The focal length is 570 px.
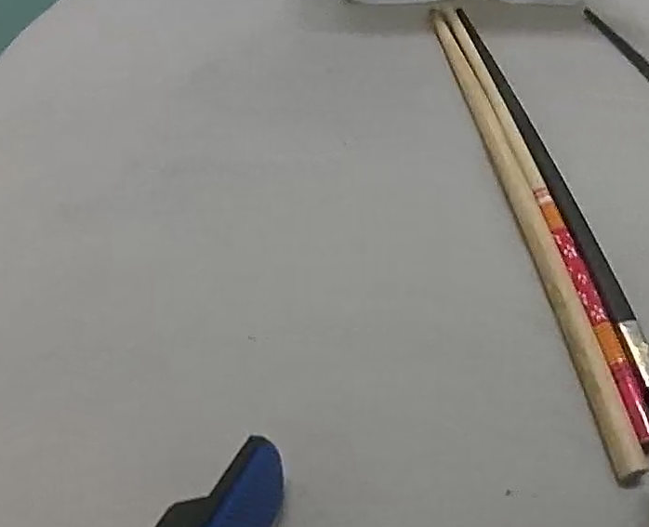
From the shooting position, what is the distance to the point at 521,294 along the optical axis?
0.151m

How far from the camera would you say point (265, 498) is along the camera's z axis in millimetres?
110

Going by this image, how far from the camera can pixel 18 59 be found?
1.005 ft

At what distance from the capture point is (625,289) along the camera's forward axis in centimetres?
14.8

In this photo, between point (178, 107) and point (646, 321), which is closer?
point (646, 321)

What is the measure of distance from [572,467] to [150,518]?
0.100m

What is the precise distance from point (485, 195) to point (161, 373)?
0.369 feet

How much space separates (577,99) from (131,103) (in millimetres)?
192

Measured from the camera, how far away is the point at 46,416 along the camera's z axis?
0.468 ft

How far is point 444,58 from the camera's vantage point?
0.787ft

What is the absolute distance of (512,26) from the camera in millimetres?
260

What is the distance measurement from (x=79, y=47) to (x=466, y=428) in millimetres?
295

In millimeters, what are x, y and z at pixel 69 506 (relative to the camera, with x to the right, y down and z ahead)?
(-68, 57, 125)

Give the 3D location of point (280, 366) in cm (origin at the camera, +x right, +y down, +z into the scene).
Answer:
(-1.2, 2.6, 14.5)

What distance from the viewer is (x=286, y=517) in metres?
0.119

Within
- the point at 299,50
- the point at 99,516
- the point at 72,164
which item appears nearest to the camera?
the point at 99,516

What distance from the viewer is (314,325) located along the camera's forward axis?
0.152 m

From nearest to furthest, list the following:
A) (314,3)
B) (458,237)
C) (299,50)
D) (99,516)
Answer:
(99,516) → (458,237) → (299,50) → (314,3)

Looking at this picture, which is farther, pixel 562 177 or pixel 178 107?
pixel 178 107

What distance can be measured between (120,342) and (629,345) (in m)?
0.140

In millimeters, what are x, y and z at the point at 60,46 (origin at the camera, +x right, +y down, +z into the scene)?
(-167, -129, 305)

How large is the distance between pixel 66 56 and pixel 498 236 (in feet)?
0.871
